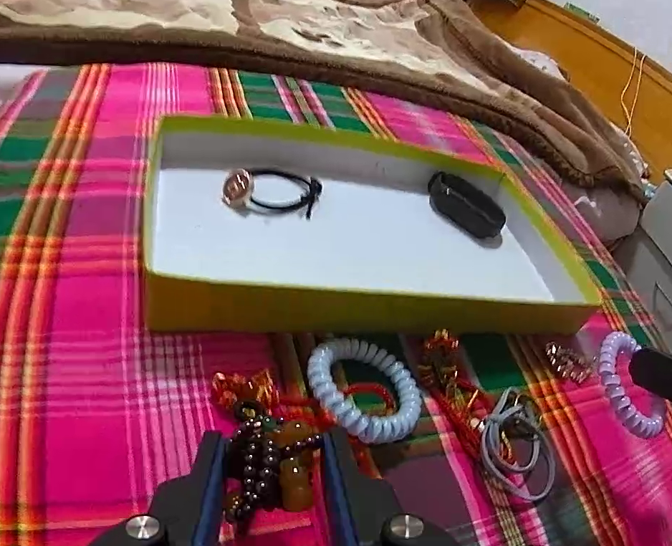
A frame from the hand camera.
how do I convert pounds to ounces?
Multiply the pounds by 16 to get ounces.

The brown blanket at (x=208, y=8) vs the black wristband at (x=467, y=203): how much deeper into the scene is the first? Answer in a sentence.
It's 56.0 cm farther away.

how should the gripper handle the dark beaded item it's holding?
Keep a gentle but steady grip so the beads don't slip out or get crushed.

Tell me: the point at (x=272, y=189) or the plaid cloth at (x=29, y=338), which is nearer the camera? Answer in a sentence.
The plaid cloth is nearer the lens.

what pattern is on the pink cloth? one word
Plaid

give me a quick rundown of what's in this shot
A gripper holds a dark beaded item over a bright cloth, with hair ties and other bands lying around and a shallow open box holding two black items.

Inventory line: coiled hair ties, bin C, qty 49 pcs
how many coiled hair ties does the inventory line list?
49 pcs

